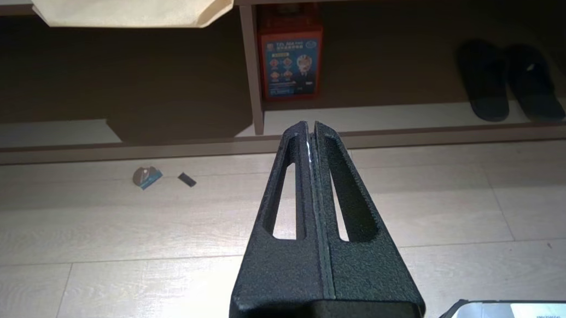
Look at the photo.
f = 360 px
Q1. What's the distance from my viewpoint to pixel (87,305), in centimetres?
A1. 68.9

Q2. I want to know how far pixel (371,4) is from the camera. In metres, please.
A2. 1.064

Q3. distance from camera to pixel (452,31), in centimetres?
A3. 99.8

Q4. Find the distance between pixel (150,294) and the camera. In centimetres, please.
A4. 69.9

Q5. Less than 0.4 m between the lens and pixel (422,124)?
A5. no

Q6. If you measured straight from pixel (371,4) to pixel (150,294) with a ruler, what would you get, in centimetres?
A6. 97.4

